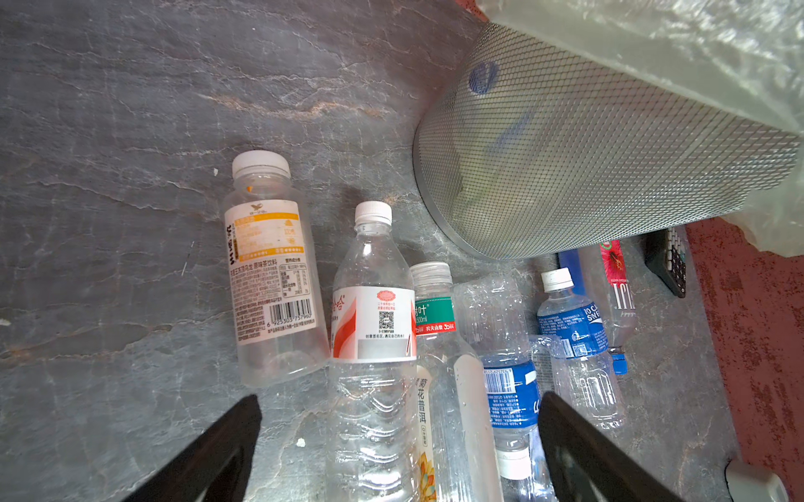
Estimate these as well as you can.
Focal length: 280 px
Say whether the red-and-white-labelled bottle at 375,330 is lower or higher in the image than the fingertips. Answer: higher
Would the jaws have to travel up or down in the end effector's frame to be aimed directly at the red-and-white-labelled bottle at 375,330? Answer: down
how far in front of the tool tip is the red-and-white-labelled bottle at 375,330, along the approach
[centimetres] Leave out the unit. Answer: 8.9
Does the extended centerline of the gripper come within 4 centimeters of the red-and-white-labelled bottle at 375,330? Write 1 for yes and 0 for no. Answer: 0
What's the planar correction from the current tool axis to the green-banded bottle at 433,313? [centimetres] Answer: 2.9 to the right and 6.6 down
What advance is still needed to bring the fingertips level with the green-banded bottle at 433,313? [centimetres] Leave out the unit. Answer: 12.9
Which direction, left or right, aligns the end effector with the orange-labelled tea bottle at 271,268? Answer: left
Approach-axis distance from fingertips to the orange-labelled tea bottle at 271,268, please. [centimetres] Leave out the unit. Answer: 9.3
